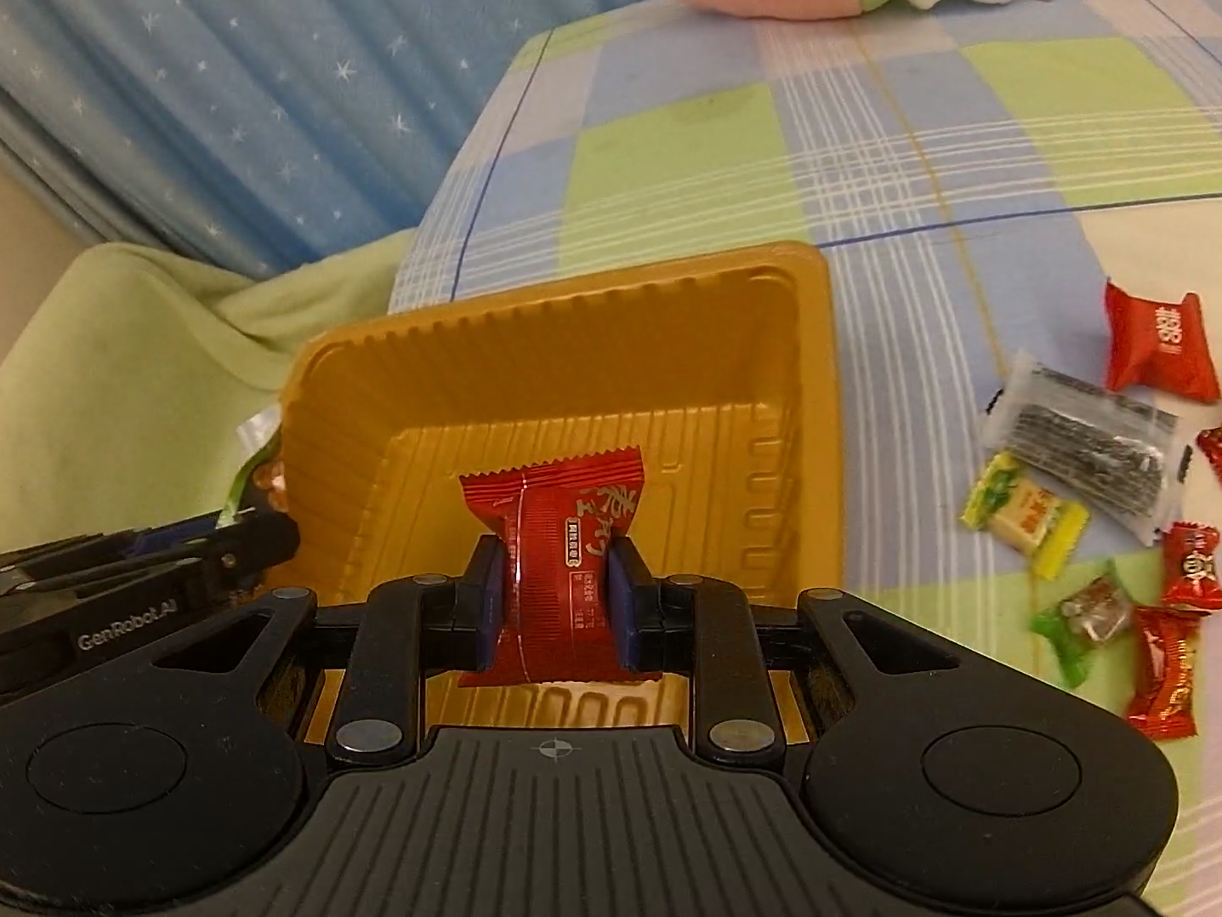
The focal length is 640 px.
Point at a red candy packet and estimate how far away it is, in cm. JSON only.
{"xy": [557, 535], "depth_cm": 13.8}
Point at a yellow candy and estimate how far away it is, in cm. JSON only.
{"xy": [1025, 514], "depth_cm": 17.4}
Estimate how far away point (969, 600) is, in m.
0.179
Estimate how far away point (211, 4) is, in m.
0.711
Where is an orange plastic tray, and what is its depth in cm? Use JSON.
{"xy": [804, 407], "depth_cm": 18.2}
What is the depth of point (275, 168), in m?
0.953
